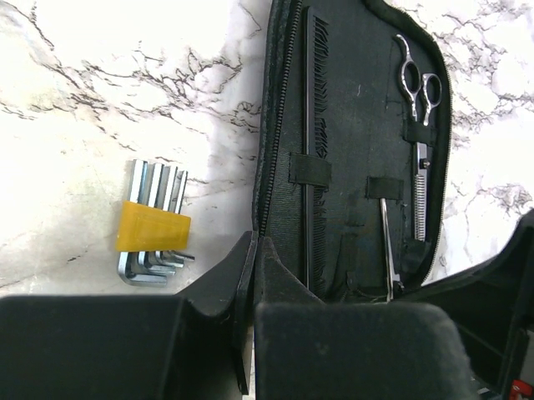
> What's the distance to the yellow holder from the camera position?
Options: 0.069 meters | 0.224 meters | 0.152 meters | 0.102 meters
0.152 meters
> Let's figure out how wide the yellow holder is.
0.020 meters
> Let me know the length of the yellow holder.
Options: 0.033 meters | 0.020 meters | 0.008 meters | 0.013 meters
0.033 meters
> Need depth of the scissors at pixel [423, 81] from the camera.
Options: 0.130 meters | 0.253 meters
0.253 meters
